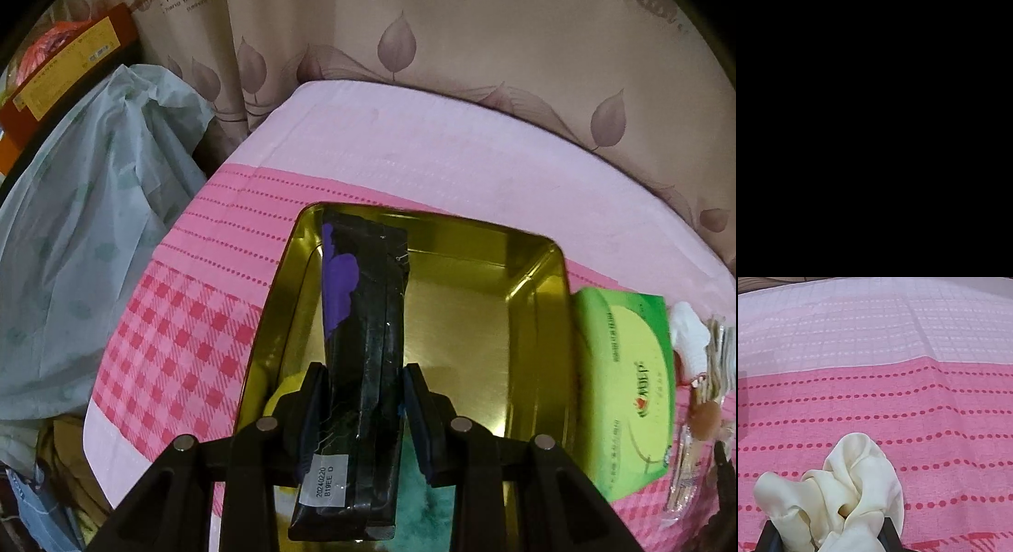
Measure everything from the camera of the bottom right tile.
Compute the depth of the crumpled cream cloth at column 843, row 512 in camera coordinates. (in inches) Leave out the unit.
4.2

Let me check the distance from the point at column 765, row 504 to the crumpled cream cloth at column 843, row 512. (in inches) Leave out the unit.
1.2

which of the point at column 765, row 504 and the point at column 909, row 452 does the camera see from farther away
point at column 909, row 452

